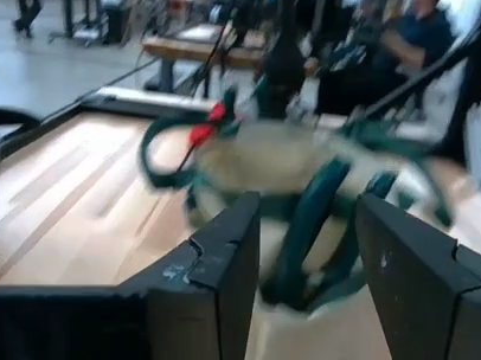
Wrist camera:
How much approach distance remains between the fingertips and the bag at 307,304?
8.0cm
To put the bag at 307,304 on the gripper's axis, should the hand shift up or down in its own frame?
down
